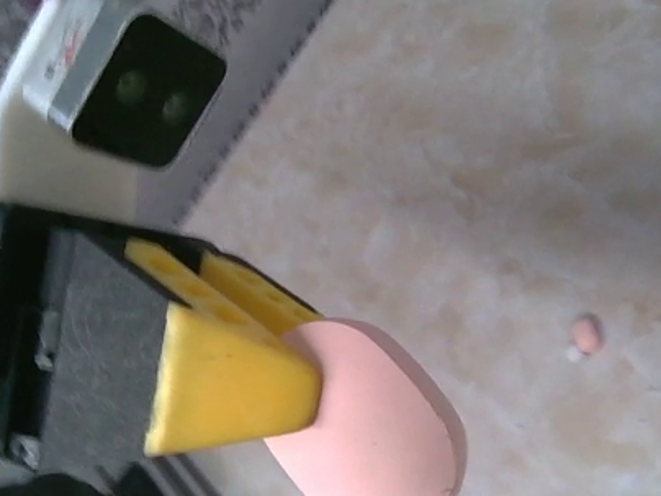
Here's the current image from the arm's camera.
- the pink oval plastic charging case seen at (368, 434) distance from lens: 14.8 cm.
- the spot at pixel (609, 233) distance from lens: 40.3 cm.
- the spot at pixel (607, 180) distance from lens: 42.0 cm.
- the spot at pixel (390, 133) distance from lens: 57.0 cm.
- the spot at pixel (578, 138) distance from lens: 45.1 cm.
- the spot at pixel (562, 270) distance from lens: 41.1 cm.
